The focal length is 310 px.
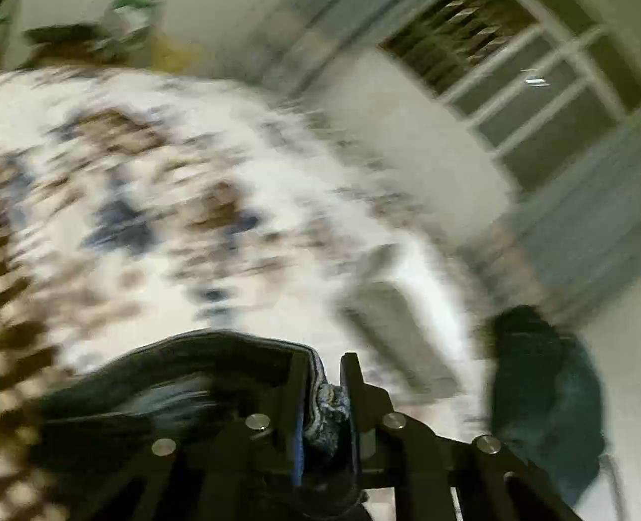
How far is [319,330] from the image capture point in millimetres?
397

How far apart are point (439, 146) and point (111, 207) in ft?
5.019

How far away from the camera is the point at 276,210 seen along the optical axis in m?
0.502

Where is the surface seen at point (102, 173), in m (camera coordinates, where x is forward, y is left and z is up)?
(0.285, 0.252, 0.105)

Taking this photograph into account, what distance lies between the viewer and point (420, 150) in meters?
1.480

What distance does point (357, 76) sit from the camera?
1463 mm

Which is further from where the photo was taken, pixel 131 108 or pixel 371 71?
pixel 371 71

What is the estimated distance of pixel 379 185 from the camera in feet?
3.584

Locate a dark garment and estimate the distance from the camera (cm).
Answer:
[544,390], 63.7 cm

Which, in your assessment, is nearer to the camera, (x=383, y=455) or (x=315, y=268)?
(x=383, y=455)

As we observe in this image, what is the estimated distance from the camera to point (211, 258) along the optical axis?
339mm

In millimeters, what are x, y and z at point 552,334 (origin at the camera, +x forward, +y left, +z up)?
(820, -793, -238)

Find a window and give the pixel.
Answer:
(518,63)

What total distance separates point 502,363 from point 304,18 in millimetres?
1907

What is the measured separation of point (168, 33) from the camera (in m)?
1.076

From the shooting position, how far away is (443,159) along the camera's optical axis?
1.453 metres

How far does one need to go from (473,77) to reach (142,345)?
1.834m

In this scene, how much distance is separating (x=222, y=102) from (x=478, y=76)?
1.440 metres

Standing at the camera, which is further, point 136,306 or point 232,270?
point 232,270
